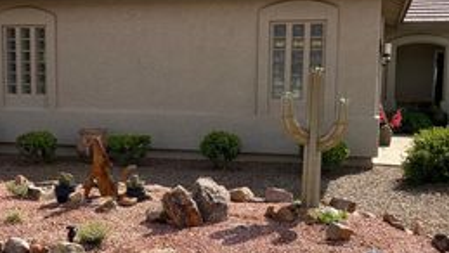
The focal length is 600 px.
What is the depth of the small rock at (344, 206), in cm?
768.4
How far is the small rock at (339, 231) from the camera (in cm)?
610.5
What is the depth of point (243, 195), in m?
8.098
